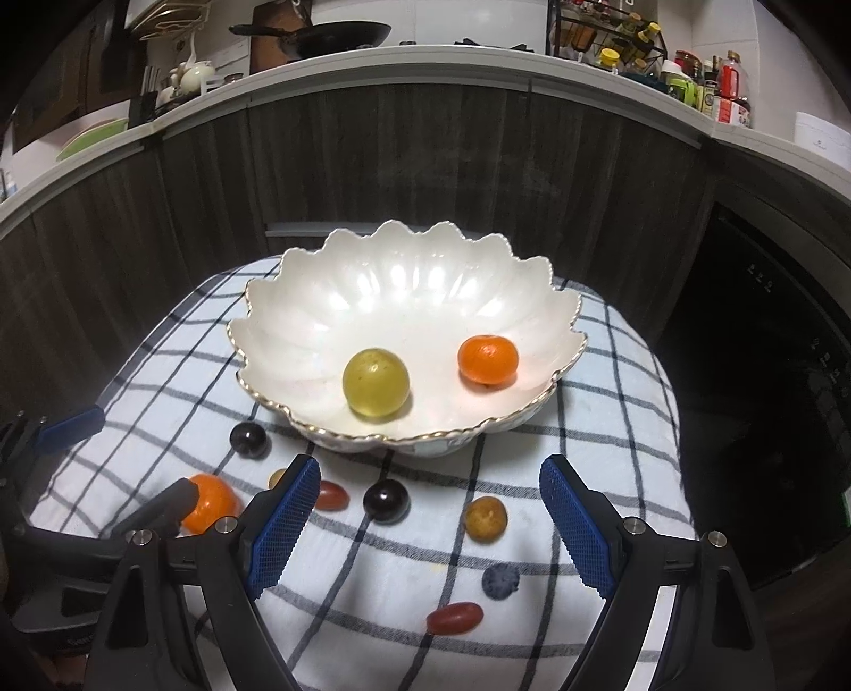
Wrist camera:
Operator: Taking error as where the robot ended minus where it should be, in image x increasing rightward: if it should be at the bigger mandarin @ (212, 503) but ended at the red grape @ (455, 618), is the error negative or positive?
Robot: positive
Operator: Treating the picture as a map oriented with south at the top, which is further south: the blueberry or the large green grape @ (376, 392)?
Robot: the large green grape
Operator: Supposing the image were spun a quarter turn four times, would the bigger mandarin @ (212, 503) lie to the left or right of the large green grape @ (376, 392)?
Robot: left
